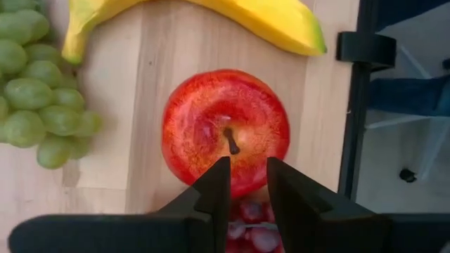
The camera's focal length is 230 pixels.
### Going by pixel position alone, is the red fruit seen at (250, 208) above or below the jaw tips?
below

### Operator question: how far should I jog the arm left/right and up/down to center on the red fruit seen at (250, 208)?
right 7 millimeters; down 54 millimeters

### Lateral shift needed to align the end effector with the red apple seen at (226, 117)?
left 11 millimeters

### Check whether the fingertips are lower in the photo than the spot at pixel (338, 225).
no

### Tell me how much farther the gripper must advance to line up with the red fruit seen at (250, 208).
37 millimeters

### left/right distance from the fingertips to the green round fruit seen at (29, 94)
left 118 millimeters

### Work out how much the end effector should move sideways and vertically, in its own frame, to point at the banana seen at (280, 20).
right 28 millimeters; up 73 millimeters

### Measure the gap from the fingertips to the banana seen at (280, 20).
115 millimeters

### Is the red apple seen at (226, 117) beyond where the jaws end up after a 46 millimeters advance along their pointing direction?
no

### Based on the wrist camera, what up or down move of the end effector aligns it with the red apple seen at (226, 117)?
up 17 millimeters

